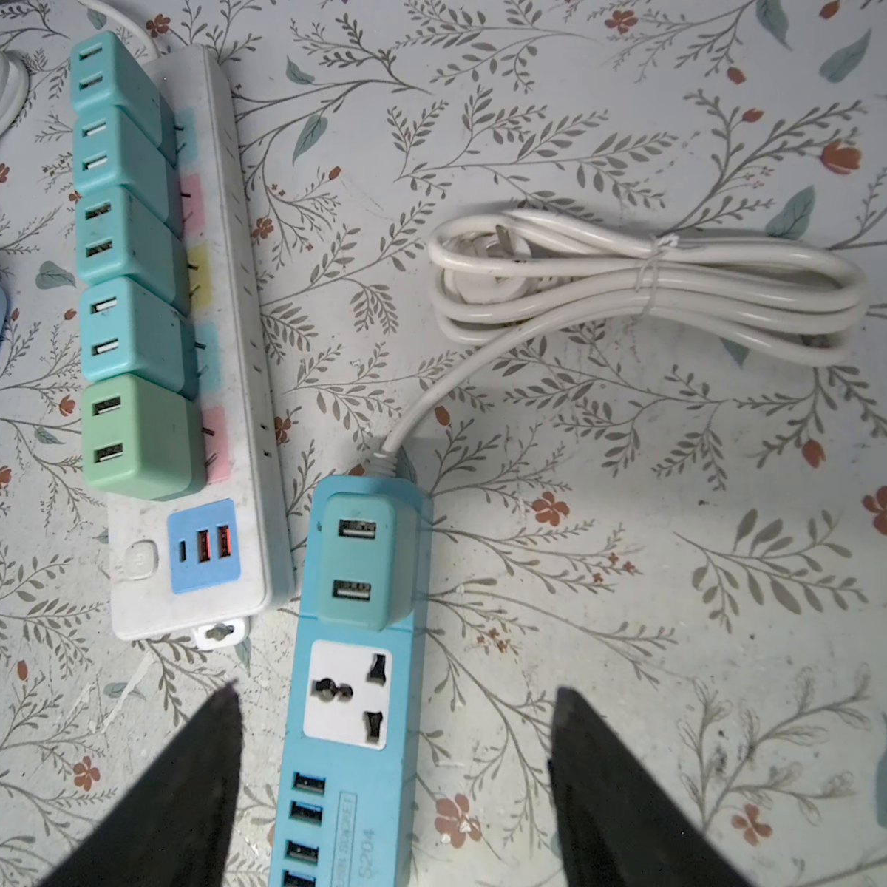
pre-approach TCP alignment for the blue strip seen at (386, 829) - left by 0 centimeters and down by 12 centimeters
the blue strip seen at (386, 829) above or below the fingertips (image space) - below
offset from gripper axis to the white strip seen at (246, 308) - left by 7 centimeters and up by 3 centimeters
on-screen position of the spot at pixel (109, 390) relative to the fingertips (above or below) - above
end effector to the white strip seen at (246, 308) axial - 19 centimeters
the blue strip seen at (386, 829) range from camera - 18 centimeters
